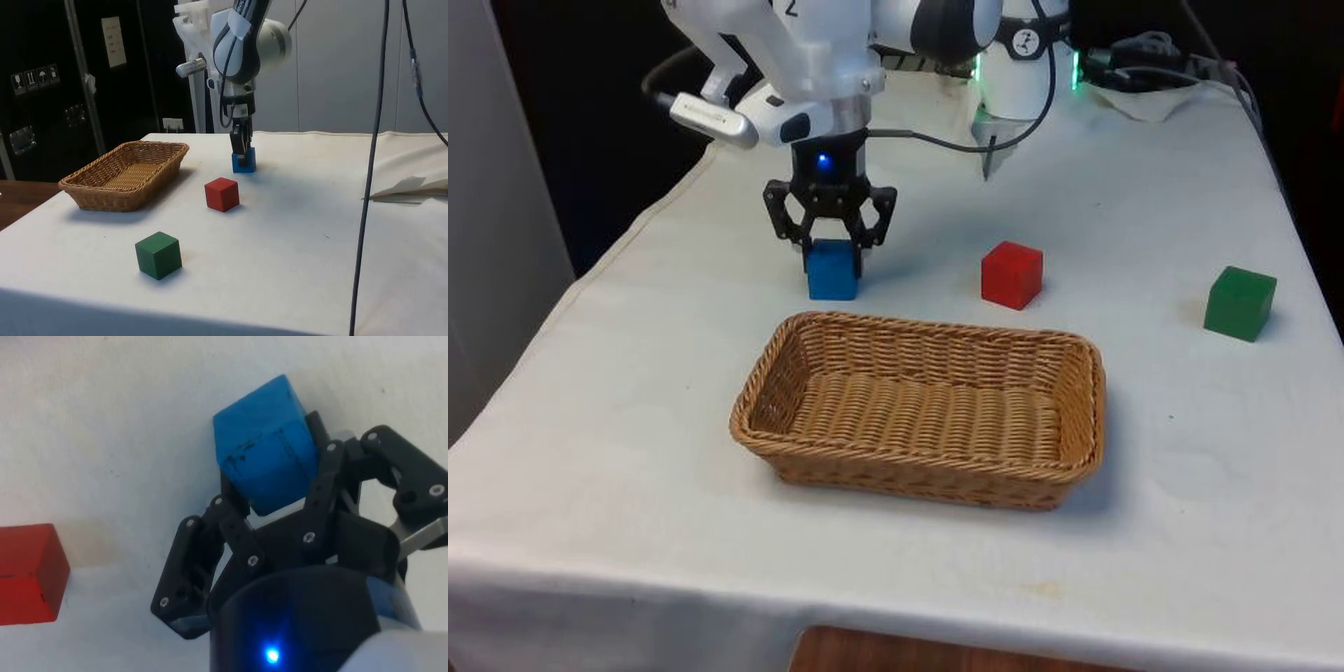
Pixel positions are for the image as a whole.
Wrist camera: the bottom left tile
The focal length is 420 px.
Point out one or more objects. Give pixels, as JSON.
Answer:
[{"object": "blue cube", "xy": [267, 452]}]

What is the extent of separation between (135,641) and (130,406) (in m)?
0.242

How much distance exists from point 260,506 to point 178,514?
0.099 meters

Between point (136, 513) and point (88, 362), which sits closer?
point (88, 362)

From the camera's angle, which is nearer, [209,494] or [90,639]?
[209,494]

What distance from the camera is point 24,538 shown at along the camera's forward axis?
0.291 meters

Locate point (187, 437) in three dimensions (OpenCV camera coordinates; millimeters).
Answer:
(-23, -46, 265)

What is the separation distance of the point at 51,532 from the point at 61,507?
2.0cm

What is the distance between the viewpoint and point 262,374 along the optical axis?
0.243 meters

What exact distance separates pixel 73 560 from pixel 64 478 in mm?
77

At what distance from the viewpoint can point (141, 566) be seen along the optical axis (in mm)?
338

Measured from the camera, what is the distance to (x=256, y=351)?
9.22 inches

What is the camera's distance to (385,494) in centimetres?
30.8

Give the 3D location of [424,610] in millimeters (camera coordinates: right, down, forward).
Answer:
(189, 94, 407)

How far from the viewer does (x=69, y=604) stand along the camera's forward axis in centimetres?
36.0

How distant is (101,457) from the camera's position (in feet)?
0.885

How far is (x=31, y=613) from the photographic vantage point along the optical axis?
28.6 cm
